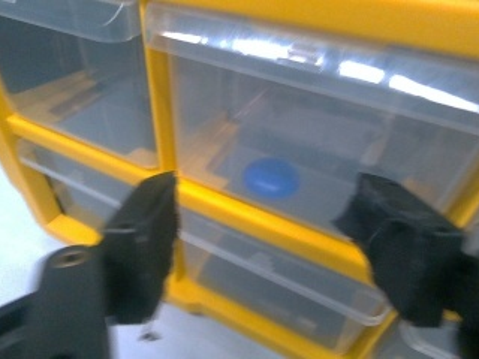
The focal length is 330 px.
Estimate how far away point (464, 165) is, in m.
0.097
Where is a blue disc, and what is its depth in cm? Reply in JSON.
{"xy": [271, 177], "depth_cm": 13.6}
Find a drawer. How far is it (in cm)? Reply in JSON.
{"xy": [349, 305], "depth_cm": 14.5}
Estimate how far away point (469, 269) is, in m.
0.068
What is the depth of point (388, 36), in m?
0.083
